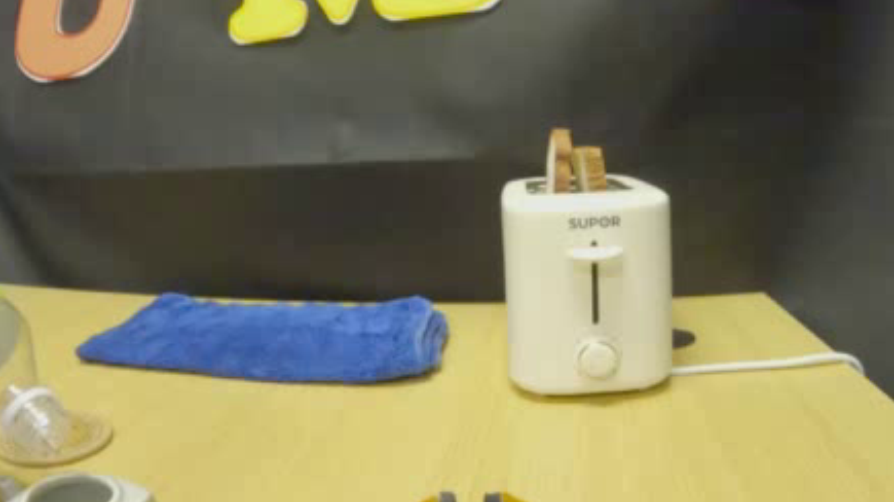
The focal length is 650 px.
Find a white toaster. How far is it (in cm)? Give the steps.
Position in the image: (588, 249)
Edge pixels: (506, 287), (670, 283)
Apparent span = sqrt((670 - 506)^2 + (287 - 283)^2) = 164 px
True span ≈ 12.0 cm
Distance from the camera = focal length * true span / apparent span = 650 * 12.0 / 164 = 47.6 cm
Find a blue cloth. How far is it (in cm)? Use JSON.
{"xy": [259, 342], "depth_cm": 57.7}
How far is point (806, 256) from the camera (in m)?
0.638
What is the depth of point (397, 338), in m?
0.577
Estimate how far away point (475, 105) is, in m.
0.689
